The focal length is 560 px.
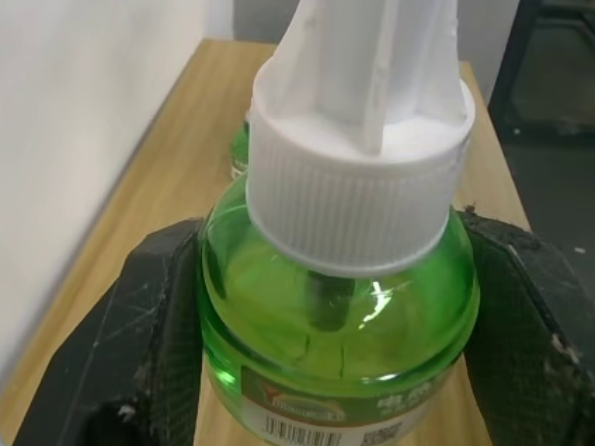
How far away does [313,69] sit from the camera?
60 mm

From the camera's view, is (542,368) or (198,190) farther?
(198,190)

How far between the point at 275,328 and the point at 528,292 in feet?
0.104

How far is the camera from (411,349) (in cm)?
7.4

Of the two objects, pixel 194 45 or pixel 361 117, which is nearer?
pixel 361 117

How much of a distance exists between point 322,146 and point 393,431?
4.6 cm

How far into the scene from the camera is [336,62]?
59 millimetres

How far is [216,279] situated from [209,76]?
47.6 cm

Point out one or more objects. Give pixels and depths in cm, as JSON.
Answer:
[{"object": "tall white cap", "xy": [375, 32], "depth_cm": 5.6}]

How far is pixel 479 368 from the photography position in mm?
84

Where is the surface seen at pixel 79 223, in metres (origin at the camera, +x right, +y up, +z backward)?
(-0.139, 0.000, -0.351)

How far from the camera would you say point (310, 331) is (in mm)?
71

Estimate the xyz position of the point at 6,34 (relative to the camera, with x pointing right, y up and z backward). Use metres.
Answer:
(-0.134, 0.086, -0.244)

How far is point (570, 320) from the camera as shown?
6.5cm

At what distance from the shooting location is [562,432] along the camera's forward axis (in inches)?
2.51

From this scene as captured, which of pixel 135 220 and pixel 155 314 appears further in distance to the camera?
pixel 135 220

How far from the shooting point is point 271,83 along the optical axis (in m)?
0.065

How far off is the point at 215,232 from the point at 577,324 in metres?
0.048
